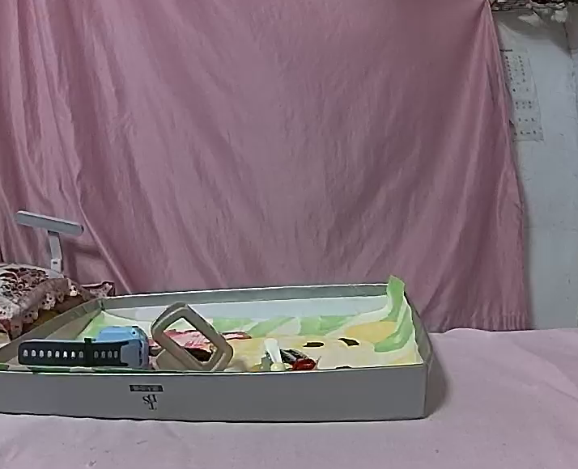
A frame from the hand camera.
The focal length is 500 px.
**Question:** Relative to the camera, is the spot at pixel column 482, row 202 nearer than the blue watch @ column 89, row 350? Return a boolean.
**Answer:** False

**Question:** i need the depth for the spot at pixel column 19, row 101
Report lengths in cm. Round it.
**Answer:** 143 cm

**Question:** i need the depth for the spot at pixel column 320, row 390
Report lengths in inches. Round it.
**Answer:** 11 in

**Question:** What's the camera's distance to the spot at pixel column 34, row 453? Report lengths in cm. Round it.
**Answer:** 26 cm

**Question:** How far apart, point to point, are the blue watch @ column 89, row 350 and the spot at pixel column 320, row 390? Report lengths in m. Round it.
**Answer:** 0.16 m

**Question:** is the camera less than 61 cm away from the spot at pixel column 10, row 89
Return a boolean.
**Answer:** False

